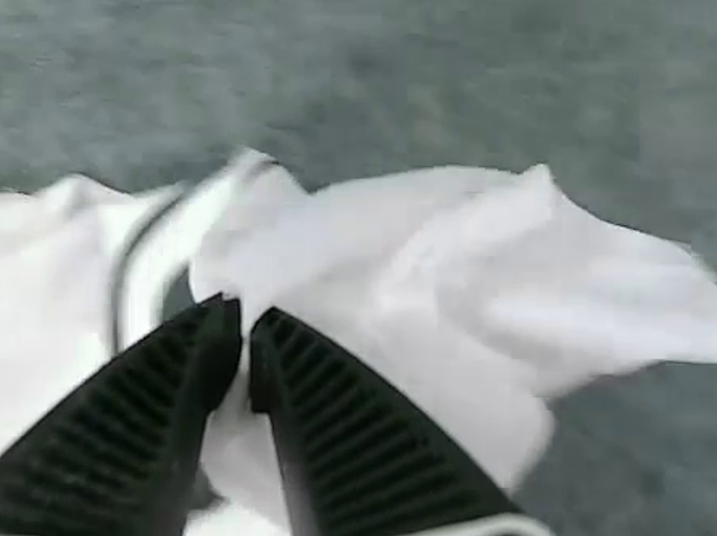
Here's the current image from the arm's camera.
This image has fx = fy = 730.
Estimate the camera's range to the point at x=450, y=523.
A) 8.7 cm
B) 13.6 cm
A) 8.7 cm
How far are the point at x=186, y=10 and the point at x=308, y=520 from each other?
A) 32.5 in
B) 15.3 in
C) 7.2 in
C) 7.2 in
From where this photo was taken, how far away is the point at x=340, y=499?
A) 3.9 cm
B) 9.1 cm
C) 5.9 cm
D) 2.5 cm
B) 9.1 cm
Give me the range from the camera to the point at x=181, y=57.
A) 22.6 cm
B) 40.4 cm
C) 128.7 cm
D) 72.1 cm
A) 22.6 cm
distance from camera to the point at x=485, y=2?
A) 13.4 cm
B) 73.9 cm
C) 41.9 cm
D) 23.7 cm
D) 23.7 cm
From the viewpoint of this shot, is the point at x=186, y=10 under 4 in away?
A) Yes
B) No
B) No
